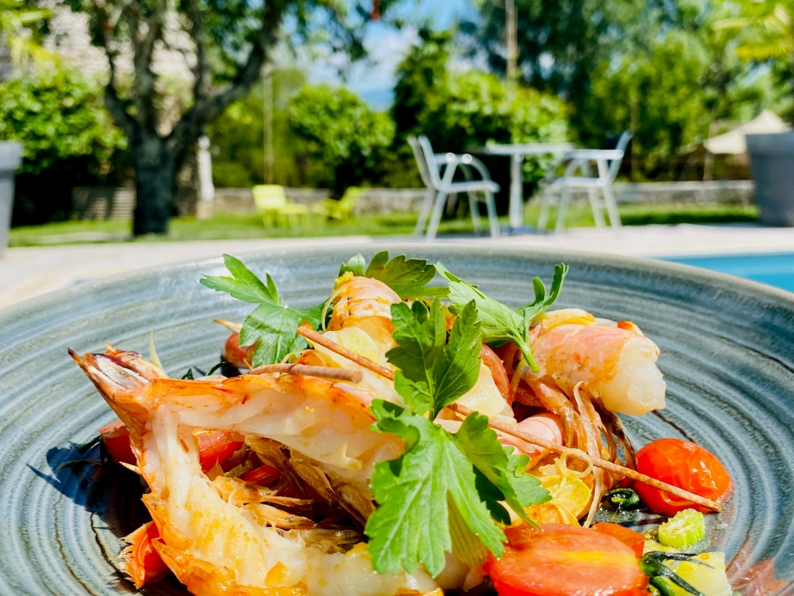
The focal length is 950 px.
Next: the green herb garnish at (438, 453) or the cherry tomato half at (681, 474), which is closer to the camera?
the green herb garnish
Next: the parsley leaf at (423, 495) or the spot at pixel (582, 404), which is closer to the camera?
the parsley leaf at (423, 495)
Next: the spot at pixel (358, 400) or the spot at pixel (677, 398), which is closer to the camera?
the spot at pixel (358, 400)
Under 400 mm from the camera, the sliced tomato at (565, 564)? Answer yes or no.
yes
Work out how far the spot at pixel (186, 398) is from the camera's viewpoint. Use millimetres.
approx. 228 mm
The parsley leaf at (423, 495) is how far from the sliced tomato at (565, 564) in millimetres?
approx. 40 mm
How distant is the spot at pixel (582, 404) from the green herb garnish at (438, 453) in millimetres?
approx. 80 mm
